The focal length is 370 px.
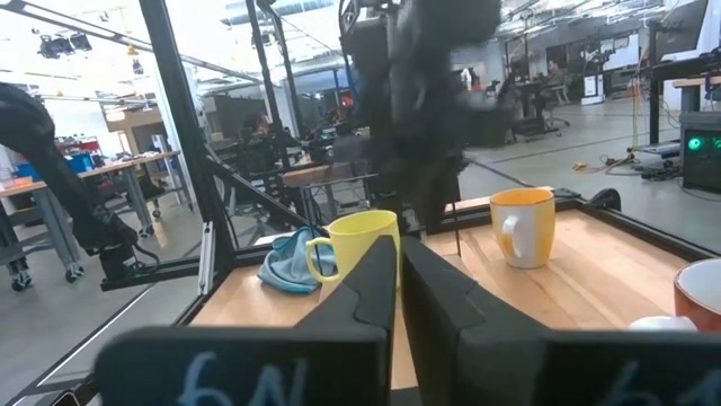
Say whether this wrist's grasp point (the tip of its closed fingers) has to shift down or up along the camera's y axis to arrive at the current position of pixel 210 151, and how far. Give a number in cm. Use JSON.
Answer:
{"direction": "up", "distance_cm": 12.0}

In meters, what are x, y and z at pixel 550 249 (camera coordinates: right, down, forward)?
(0.286, 0.069, 0.547)

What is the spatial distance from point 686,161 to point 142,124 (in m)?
5.082

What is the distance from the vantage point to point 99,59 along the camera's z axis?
3.808 meters

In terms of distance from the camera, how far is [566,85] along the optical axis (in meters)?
4.688

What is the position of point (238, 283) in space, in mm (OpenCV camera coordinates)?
(-224, 147, 675)

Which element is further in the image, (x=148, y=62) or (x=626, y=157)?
(x=148, y=62)

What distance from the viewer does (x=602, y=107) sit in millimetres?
4723

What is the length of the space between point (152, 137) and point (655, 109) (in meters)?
5.086

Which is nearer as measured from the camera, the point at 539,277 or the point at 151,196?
the point at 539,277

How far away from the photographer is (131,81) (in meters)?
3.961

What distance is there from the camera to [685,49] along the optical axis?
2848mm

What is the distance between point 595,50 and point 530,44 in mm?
794

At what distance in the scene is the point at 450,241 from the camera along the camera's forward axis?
692 mm

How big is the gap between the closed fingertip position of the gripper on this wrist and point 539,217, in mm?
473

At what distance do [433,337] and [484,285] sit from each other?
48.5 cm

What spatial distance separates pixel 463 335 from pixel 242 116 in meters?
3.566

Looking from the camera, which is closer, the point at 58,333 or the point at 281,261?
the point at 281,261

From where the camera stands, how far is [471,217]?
756mm

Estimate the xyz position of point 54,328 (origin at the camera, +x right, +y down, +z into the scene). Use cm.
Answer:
(-205.9, 84.4, 245.0)

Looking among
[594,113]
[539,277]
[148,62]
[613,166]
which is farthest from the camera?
[594,113]

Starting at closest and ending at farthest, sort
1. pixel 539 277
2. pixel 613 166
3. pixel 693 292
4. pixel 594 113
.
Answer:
pixel 693 292 < pixel 539 277 < pixel 613 166 < pixel 594 113

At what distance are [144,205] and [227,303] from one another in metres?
3.621

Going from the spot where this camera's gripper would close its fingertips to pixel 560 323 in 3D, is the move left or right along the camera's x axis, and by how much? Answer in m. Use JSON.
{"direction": "right", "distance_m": 0.216}

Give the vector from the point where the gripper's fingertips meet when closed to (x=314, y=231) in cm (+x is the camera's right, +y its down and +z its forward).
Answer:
(-9.0, 3.1, 54.2)

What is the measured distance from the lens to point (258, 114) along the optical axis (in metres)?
3.427

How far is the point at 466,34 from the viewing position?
10.35 inches
